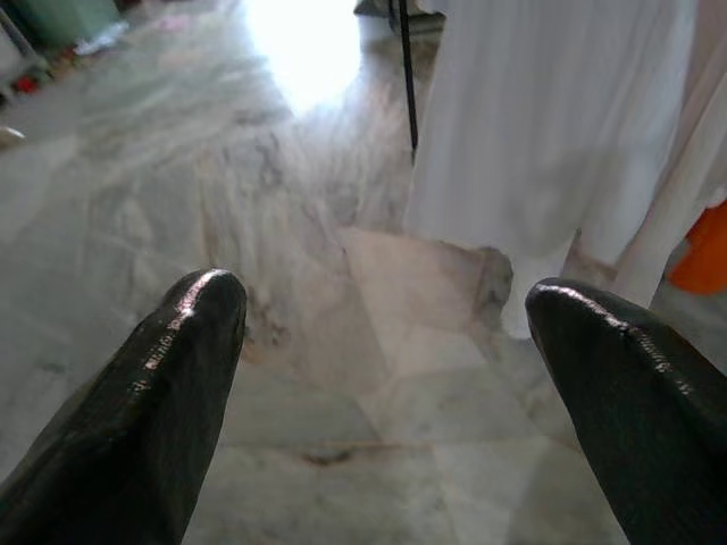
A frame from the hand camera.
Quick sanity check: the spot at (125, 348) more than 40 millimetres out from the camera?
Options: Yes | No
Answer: Yes
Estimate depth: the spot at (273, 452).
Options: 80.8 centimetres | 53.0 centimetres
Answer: 80.8 centimetres
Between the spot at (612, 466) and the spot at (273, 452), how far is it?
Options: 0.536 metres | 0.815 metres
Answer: 0.815 metres
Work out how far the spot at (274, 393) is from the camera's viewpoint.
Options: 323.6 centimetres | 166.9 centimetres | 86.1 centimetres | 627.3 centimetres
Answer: 86.1 centimetres
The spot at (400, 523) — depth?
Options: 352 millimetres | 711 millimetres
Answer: 711 millimetres
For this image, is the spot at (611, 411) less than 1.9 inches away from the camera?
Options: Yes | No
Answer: No
